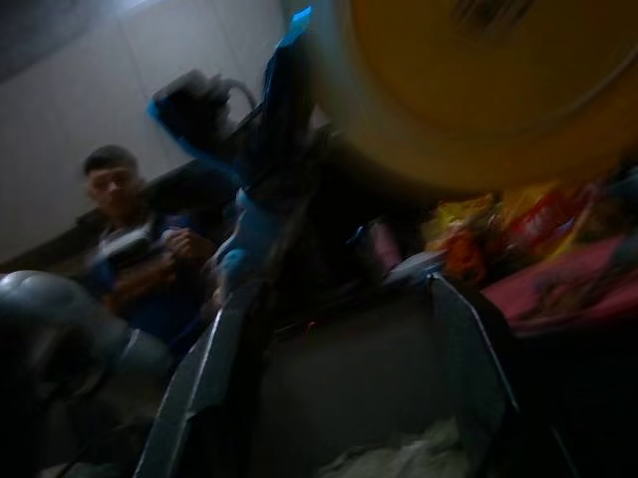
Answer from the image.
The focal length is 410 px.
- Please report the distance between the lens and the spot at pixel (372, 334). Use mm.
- I'd estimate 860 millimetres.
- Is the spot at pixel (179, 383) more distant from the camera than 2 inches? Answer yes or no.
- yes
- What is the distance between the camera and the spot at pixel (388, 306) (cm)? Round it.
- The depth is 85 centimetres.
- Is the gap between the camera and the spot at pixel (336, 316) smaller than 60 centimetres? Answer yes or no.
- no
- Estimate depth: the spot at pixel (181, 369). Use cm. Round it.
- The depth is 8 centimetres.
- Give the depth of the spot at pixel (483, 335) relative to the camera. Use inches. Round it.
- The camera is 3 inches from the spot at pixel (483, 335).
